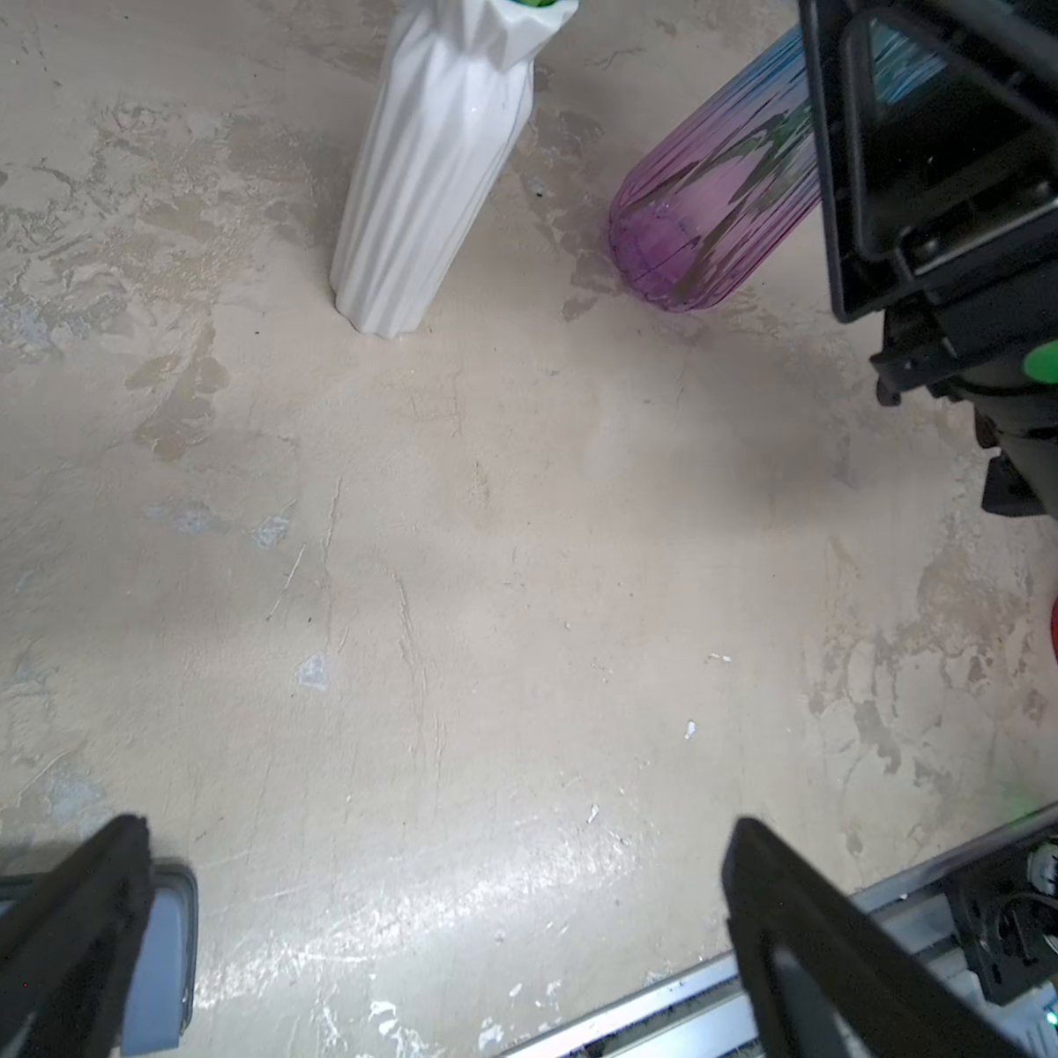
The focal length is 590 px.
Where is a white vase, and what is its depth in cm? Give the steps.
Position in the image: (450, 112)
Edge pixels: (369, 122), (495, 177)
Apparent size = sqrt((495 - 369)^2 + (177 - 122)^2) = 137 px
Physical size: about 5.5 cm
Depth = focal length * physical size / apparent size = 590 * 5.5 / 137 = 23.7 cm
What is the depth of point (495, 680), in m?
0.319
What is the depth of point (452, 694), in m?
0.310
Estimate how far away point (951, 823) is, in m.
0.401
